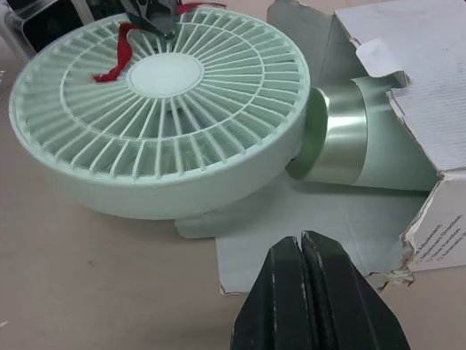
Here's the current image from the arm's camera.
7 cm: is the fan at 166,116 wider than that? Yes.
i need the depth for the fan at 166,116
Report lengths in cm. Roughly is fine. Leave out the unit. 15
